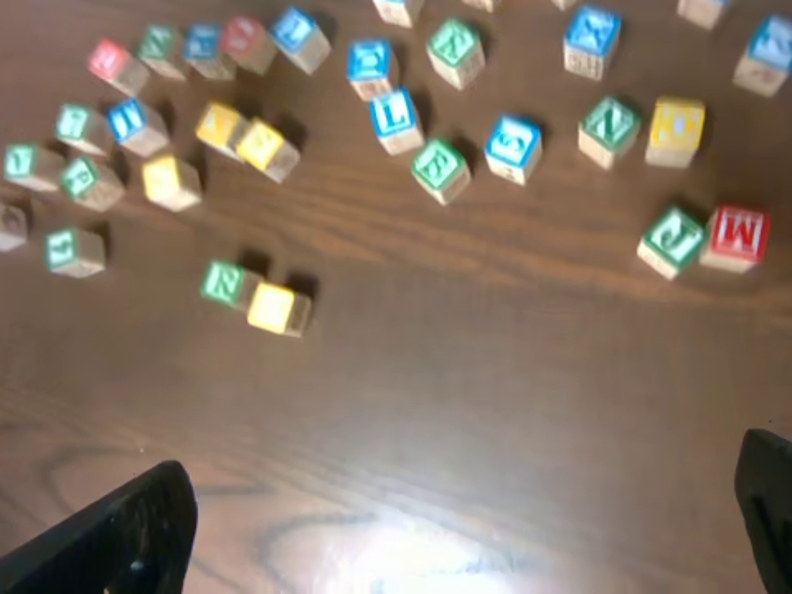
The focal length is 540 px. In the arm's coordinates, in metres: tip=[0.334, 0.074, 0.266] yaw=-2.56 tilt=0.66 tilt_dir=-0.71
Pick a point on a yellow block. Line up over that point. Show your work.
Yellow block: at (677, 126)
Where the gripper would land: (533, 429)
Gap right in the image ≈ 0.100 m
Gap up in the image ≈ 0.194 m
Image right, in the arm's axes = (cos(yaw), sin(yaw)) = (cos(-2.56), sin(-2.56)) = (-0.836, -0.549)
Image up, in the arm's axes = (-sin(yaw), cos(yaw)) = (0.549, -0.836)
Move = gap right * image right + gap up * image up = 0.100 * (-0.836, -0.549) + 0.194 * (0.549, -0.836) = (0.023, -0.217) m
Goal = tip + move = (0.334, 0.074) + (0.023, -0.217) = (0.357, -0.143) m
Length of the move = sqrt(0.023^2 + (-0.217)^2) = 0.218 m
Lined up to begin with (within 0.02 m)? 0.218 >= 0.02, so no
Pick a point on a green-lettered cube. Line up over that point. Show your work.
Green-lettered cube: at (674, 240)
Where the gripper would land: (533, 429)
Gap right in the image ≈ 0.092 m
Gap up in the image ≈ 0.118 m
Image right, in the arm's axes = (cos(yaw), sin(yaw)) = (cos(-2.56), sin(-2.56)) = (-0.836, -0.549)
Image up, in the arm's axes = (-sin(yaw), cos(yaw)) = (0.549, -0.836)
Move = gap right * image right + gap up * image up = 0.092 * (-0.836, -0.549) + 0.118 * (0.549, -0.836) = (-0.012, -0.149) m
Goal = tip + move = (0.334, 0.074) + (-0.012, -0.149) = (0.322, -0.075) m
Length of the move = sqrt((-0.012)^2 + (-0.149)^2) = 0.149 m
Lined up to begin with (within 0.02 m)? 0.149 >= 0.02, so no
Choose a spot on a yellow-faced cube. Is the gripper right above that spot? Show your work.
Yellow-faced cube: at (172, 179)
Where the gripper would land: (533, 429)
Gap right in the image ≈ -0.277 m
Gap up in the image ≈ 0.189 m
Image right, in the arm's axes = (cos(yaw), sin(yaw)) = (cos(-2.56), sin(-2.56)) = (-0.836, -0.549)
Image up, in the arm's axes = (-sin(yaw), cos(yaw)) = (0.549, -0.836)
Move = gap right * image right + gap up * image up = -0.277 * (-0.836, -0.549) + 0.189 * (0.549, -0.836) = (0.335, -0.006) m
Goal = tip + move = (0.334, 0.074) + (0.335, -0.006) = (0.669, 0.068) m
Length of the move = sqrt(0.335^2 + (-0.006)^2) = 0.335 m
Lined up (within 0.02 m)? 0.335 >= 0.02, so no
